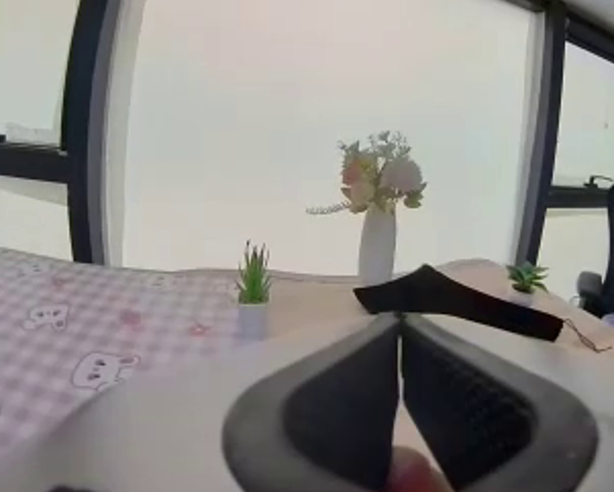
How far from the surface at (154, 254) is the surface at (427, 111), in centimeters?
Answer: 110.6 cm
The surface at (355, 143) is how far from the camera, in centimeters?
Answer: 55.1 cm
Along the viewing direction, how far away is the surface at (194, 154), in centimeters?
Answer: 100.3 cm
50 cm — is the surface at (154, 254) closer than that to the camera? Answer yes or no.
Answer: No
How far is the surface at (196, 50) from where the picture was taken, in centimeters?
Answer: 88.4 cm
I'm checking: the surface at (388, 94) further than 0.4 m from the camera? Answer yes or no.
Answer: Yes
